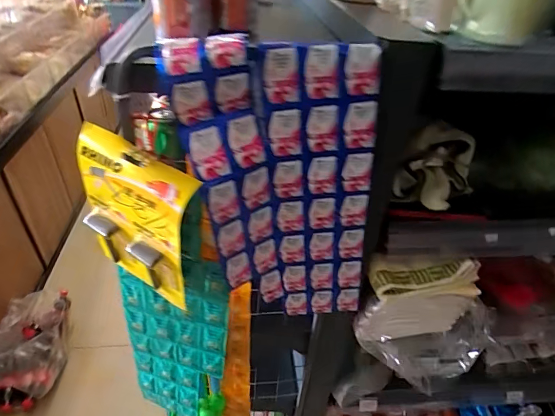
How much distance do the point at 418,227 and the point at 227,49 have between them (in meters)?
0.41

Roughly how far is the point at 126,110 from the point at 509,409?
141.6 cm

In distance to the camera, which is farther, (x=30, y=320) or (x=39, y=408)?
(x=39, y=408)

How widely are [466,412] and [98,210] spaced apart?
1296mm

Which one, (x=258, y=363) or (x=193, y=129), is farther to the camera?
(x=258, y=363)

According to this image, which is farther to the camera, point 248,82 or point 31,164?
point 31,164

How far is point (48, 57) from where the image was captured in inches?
80.34

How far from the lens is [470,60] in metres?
0.45

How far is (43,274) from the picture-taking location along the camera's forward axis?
1.77m

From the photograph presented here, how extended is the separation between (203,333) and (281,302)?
0.15 meters

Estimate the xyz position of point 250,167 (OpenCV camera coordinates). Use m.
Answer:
(-0.034, -0.052, 0.473)

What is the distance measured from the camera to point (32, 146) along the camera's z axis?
179.7cm

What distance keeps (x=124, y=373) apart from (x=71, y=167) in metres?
1.14

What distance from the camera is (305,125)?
1.523 ft

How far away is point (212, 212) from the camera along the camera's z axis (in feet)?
1.57

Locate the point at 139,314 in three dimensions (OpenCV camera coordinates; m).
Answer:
(-0.243, 0.188, 0.656)

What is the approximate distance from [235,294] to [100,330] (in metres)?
1.28

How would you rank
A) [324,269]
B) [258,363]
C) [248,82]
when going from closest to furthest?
[248,82] → [324,269] → [258,363]

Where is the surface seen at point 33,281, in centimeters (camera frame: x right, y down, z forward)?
(-112.1, 33.9, 170.6)

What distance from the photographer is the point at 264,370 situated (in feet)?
2.79

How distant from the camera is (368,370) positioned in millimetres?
922

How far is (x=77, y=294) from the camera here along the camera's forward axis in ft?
5.60

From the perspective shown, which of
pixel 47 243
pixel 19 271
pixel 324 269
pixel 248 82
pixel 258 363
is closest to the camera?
pixel 248 82
